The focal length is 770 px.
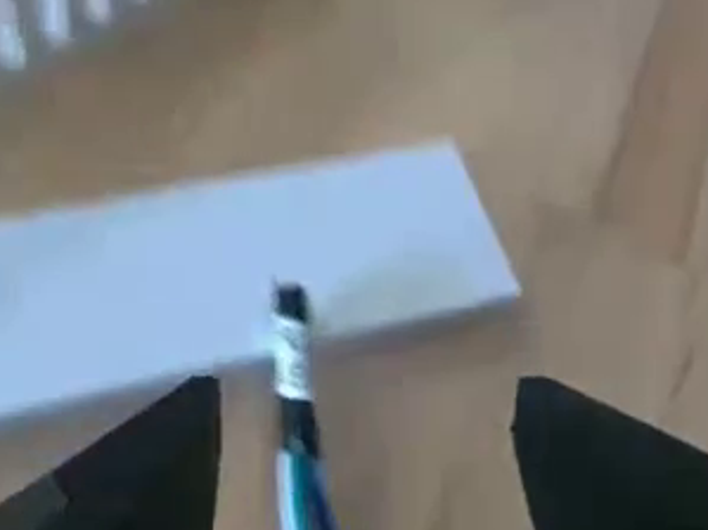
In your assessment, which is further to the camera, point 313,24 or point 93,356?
point 313,24

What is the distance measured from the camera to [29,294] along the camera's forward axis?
0.19 metres

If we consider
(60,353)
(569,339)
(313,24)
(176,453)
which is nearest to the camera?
(176,453)

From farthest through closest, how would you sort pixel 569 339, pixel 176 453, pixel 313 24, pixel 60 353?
pixel 313 24 → pixel 569 339 → pixel 60 353 → pixel 176 453

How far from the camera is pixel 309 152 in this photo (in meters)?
0.23

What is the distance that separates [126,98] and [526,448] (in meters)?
0.17

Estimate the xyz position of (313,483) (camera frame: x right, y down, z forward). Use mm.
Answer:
(-10, 53, 184)

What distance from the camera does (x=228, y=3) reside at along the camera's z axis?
253mm

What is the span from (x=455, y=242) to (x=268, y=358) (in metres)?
0.07

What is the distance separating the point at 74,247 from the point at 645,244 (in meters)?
0.17

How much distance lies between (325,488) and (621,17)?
0.699 ft

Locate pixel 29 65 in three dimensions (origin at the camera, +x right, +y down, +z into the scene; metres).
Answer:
(-0.096, -0.059, 0.221)

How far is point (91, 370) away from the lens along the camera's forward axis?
18.3cm

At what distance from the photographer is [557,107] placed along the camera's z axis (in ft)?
0.87

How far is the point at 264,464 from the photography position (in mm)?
184

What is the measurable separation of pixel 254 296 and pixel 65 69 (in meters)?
0.09

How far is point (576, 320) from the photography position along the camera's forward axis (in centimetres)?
22.7

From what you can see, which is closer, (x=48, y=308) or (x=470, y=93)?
(x=48, y=308)

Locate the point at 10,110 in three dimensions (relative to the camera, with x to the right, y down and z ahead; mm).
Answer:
(-99, -45, 214)

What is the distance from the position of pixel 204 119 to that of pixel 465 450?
0.12m

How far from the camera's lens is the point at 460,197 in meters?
0.23

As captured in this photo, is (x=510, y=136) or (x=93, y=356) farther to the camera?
(x=510, y=136)

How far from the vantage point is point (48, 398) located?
0.581 feet
